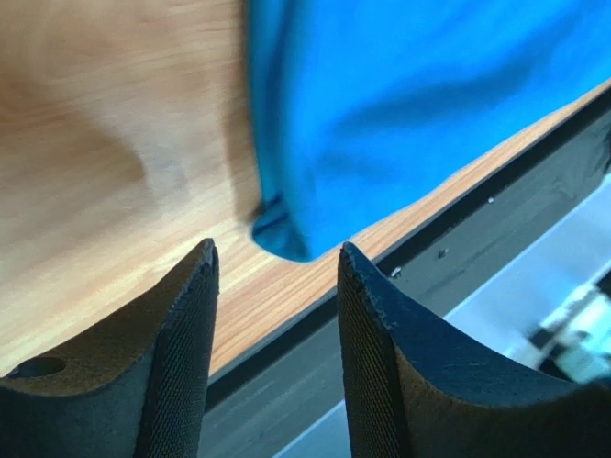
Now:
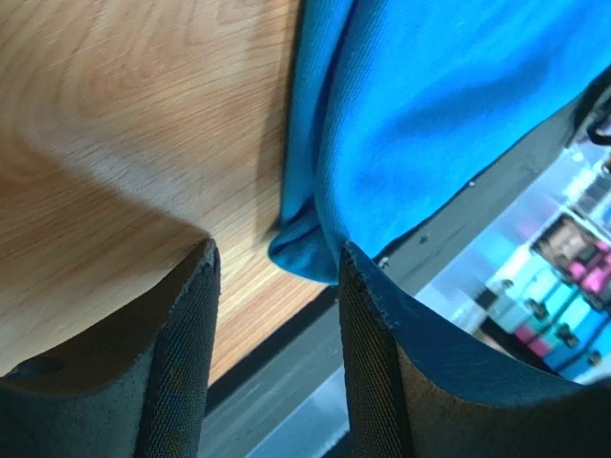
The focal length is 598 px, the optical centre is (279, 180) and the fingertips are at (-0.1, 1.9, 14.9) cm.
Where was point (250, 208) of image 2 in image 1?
[227, 188]
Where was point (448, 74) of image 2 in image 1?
[410, 69]
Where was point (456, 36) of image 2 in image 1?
[415, 31]
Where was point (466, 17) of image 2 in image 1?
[423, 12]
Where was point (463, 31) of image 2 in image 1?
[423, 26]
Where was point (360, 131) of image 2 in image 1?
[315, 113]
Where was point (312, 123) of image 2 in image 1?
[265, 107]
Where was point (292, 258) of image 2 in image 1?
[271, 238]
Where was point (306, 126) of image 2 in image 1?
[261, 110]
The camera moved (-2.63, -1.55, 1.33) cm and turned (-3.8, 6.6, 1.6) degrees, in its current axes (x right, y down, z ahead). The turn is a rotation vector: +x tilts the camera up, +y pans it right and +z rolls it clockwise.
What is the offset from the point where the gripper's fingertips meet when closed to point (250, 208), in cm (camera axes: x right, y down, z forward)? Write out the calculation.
Match in image 1: (227, 188)
Lens distortion: small
With the camera's turn undone = (227, 188) rotated by (3.8, -6.6, -1.6) degrees = (156, 151)
Disparity in x = 156 - 250 = -94 px
Pixels from centre = 156 - 279 = -123 px
Depth = (focal length · move right - pixels from centre · move ahead) / disparity = (598 · (-2.63) - (-123) · 1.33) / (-94) = (-1572.74 - (-163.59)) / (-94) = -1409.15 / (-94) = 15.0 cm
Right of the camera = (x - centre x) · depth / focal length = (250 - 279) · 15.0 / 598 = -0.7 cm
Down from the camera = (y - centre y) · depth / focal length = (208 - 180) · 15.0 / 598 = 0.7 cm
From the fingertips = (right, down, depth) - fingertips = (-0.7, 0.7, 15.0) - (-0.1, 1.9, 14.9) = (-0.6, -1.2, 0.1) cm
Between the fingers? maybe
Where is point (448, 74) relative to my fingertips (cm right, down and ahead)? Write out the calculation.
Match in image 1: (410, 69)
Lens distortion: small
With the camera's turn undone = (410, 69) rotated by (3.8, -6.6, -1.6) degrees = (337, 27)
Disparity in x = 337 - 448 = -111 px
Pixels from centre = 337 - 279 = 58 px
Depth = (focal length · move right - pixels from centre · move ahead) / disparity = (598 · (-2.63) - 58 · 1.33) / (-111) = (-1572.74 - 77.14) / (-111) = -1649.88 / (-111) = 14.9 cm
Right of the camera = (x - centre x) · depth / focal length = (448 - 279) · 14.9 / 598 = 4.2 cm
Down from the camera = (y - centre y) · depth / focal length = (74 - 180) · 14.9 / 598 = -2.6 cm
From the fingertips = (right, down, depth) - fingertips = (4.2, -2.6, 14.9) - (-0.1, 1.9, 14.9) = (4.3, -4.5, 0.0) cm
Between the fingers? no
